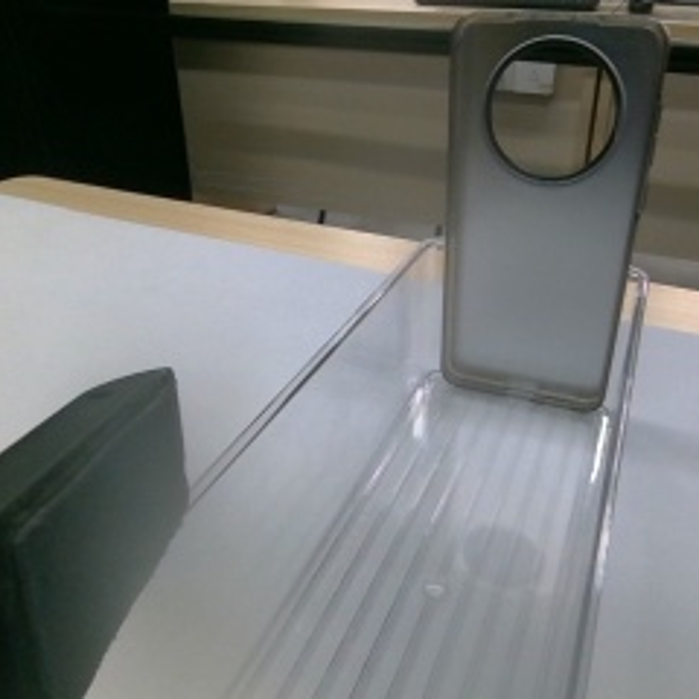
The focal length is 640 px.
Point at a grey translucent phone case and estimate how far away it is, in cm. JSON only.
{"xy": [537, 228], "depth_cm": 26.7}
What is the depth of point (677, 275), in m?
1.815
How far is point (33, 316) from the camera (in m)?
0.371
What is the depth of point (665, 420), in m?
0.296
